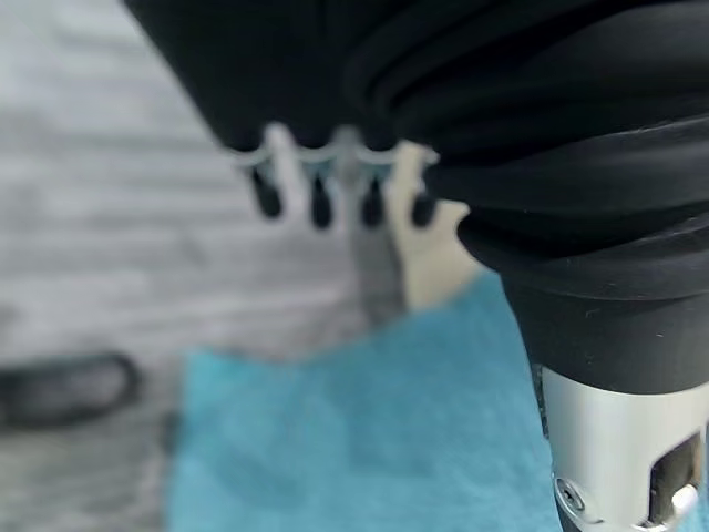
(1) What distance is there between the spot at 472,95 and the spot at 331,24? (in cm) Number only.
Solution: 2.9
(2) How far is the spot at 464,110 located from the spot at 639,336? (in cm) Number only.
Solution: 6.2
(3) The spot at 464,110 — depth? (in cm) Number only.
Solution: 6.2
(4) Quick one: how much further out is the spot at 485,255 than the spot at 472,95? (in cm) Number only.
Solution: 2.4
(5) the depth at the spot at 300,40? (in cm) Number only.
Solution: 7.1
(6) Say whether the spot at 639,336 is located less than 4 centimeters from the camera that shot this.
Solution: nope
